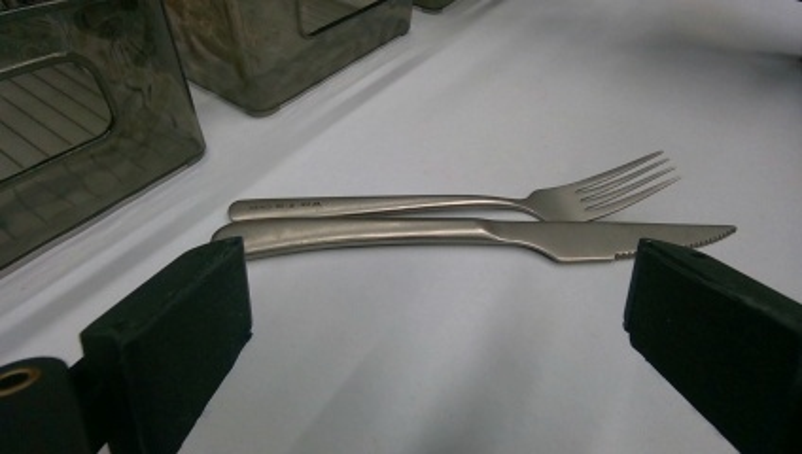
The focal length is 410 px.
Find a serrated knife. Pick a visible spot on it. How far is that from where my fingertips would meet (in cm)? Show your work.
Where the fingertips would meet: pixel (436, 254), depth ≈ 11.4 cm
Serrated knife: pixel (572, 241), depth ≈ 17.6 cm
Forward = object depth - fingertip depth = 17.6 - 11.4 = 6.2 cm
Right of the fingertips ≈ 6.4 cm
Down from the fingertips ≈ -0.2 cm
Total distance = √(forward² + right² + down²) = √(6.2² + 6.4² + (-0.2)²) = 8.9 cm
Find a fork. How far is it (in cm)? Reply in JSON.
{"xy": [579, 201], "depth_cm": 19.7}
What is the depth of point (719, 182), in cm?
21.7
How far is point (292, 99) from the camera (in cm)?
23.4
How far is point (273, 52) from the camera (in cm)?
20.2
